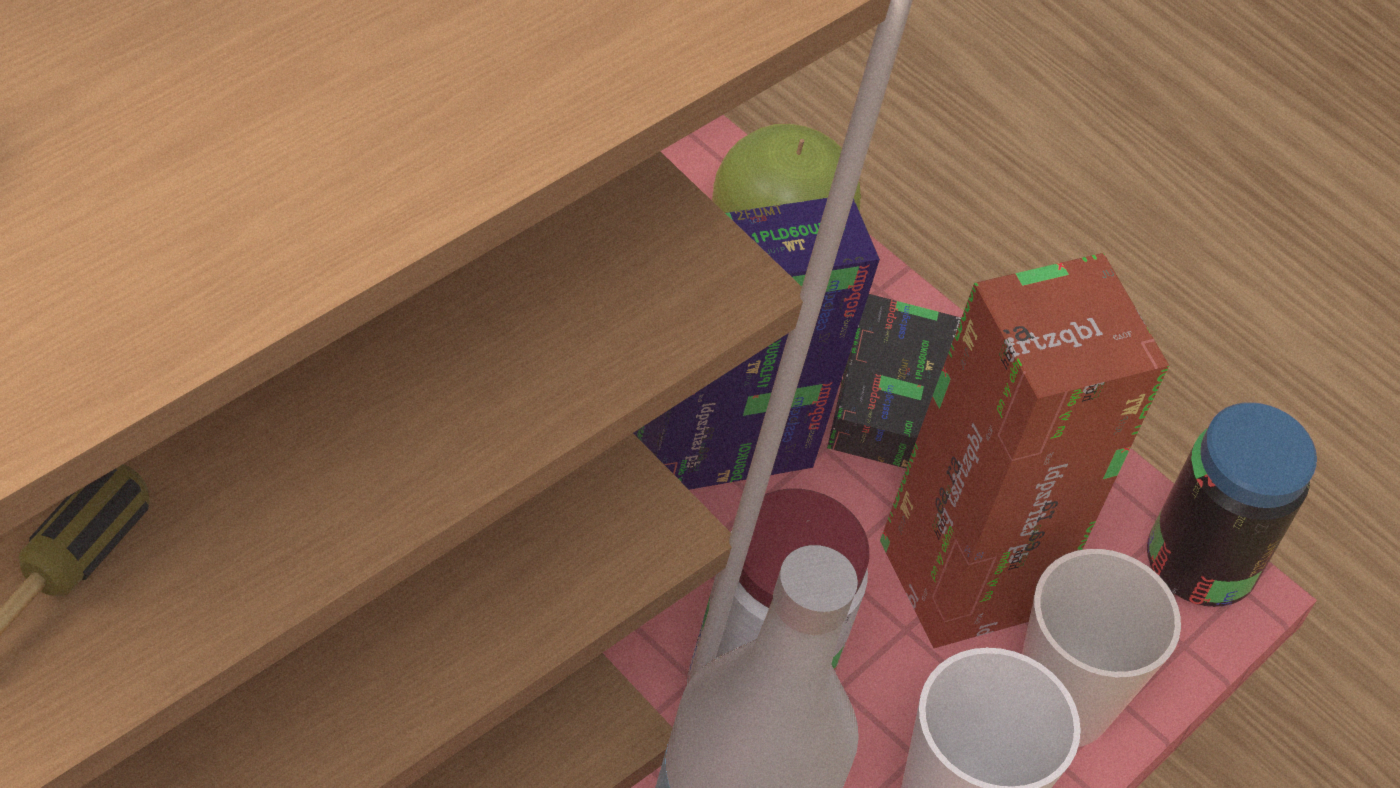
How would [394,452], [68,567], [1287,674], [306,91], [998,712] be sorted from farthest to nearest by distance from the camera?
[1287,674]
[998,712]
[394,452]
[68,567]
[306,91]

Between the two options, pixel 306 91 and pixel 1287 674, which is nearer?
pixel 306 91

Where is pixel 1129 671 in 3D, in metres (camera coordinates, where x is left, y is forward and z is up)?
(-0.202, 1.345, -0.131)

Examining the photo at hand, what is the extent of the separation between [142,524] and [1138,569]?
1.858 feet

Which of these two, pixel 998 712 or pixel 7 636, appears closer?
pixel 7 636

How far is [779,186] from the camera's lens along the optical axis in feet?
4.969

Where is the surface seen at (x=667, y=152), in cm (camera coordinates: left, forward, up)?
(1.8, 160.9, 13.6)

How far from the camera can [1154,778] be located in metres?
2.261

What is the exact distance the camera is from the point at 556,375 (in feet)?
3.455

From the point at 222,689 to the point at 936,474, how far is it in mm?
506

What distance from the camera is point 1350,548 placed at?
2.424 meters

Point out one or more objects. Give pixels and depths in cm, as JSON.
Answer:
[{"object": "screwdriver", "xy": [77, 537], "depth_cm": 95.7}, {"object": "box", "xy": [1019, 443], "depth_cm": 129.5}]

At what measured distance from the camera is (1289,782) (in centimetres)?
227.8

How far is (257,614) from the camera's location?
97.5 cm

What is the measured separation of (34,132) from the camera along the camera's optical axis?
0.862m

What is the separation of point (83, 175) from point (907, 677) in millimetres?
674

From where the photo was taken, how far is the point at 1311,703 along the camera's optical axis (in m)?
2.325

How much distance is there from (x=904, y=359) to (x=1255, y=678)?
3.039 ft
